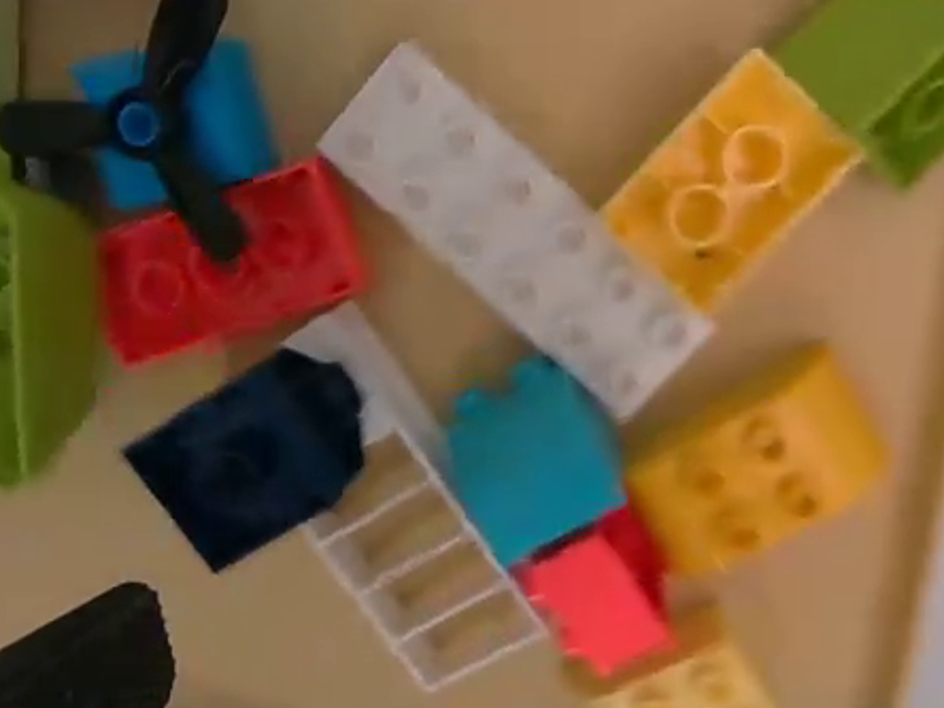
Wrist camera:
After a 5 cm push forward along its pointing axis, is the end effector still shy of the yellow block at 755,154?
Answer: yep
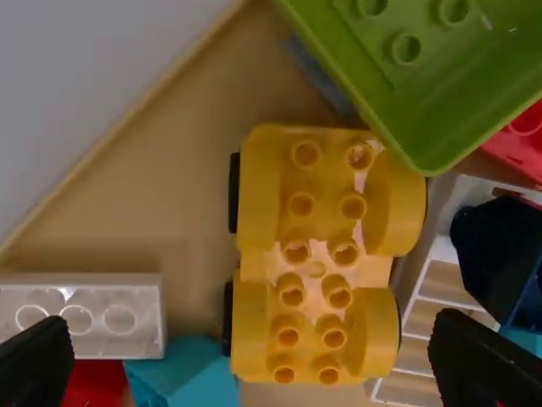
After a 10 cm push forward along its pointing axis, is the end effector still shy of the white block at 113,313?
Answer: nope
